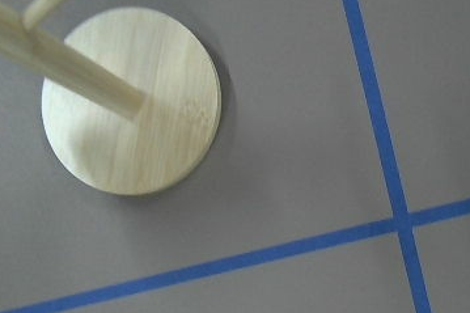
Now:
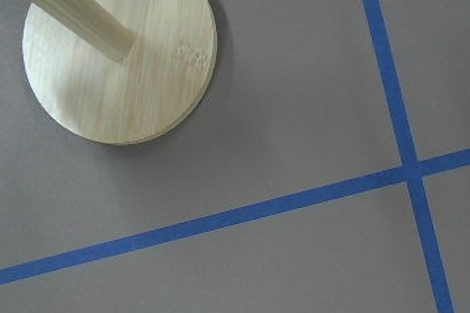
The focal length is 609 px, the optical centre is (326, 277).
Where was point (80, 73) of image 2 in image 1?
[94, 129]
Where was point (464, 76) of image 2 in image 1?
[452, 133]
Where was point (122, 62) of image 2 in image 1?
[133, 119]
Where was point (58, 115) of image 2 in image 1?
[73, 168]
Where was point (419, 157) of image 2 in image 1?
[409, 209]
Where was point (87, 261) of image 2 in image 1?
[99, 302]
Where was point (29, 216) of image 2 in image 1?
[47, 260]
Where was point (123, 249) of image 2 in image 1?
[133, 291]
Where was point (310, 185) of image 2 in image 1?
[307, 234]
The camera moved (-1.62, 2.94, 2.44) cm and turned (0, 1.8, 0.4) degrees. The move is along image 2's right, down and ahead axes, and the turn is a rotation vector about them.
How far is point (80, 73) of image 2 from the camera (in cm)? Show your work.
Same point in image 1: (94, 129)
Lens distortion: small
Corrected for the turn = (94, 129) rotated by (0, -1.8, -0.4) degrees = (71, 129)
Disparity in y = 129 - 73 = 56 px
Pixels from centre = 129 - 277 = -148 px
Depth = (focal length × move down - pixels from centre × move ahead) / disparity = (609 × 2.94 - (-148) × 2.44) / 56 = (1790.46 - (-361.12)) / 56 = 2151.58 / 56 = 38.4 cm
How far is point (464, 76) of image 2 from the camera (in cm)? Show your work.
Same point in image 1: (452, 133)
Lens distortion: small
Corrected for the turn = (452, 133) rotated by (0, -1.8, -0.4) degrees = (431, 133)
Disparity in y = 133 - 76 = 57 px
Pixels from centre = 133 - 277 = -144 px
Depth = (focal length × move down - pixels from centre × move ahead) / disparity = (609 × 2.94 - (-144) × 2.44) / 57 = (1790.46 - (-351.36)) / 57 = 2141.82 / 57 = 37.6 cm
